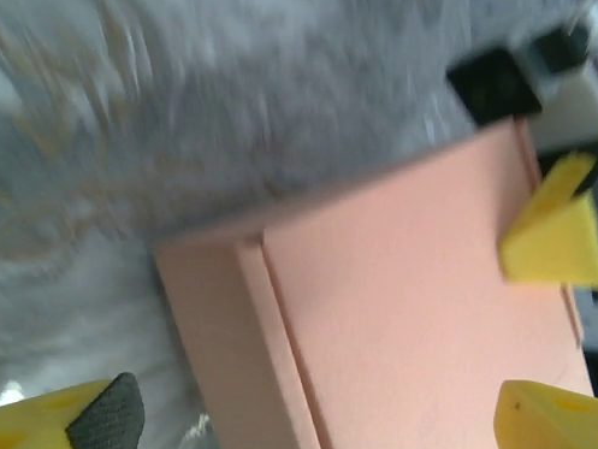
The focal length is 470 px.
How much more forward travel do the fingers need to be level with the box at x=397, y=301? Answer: Roughly 4.3 cm.
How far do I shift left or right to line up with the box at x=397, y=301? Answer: Close to 2.4 cm to the right.
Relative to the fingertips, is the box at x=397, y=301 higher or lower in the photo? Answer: In the photo, the box at x=397, y=301 appears higher than the fingertips.
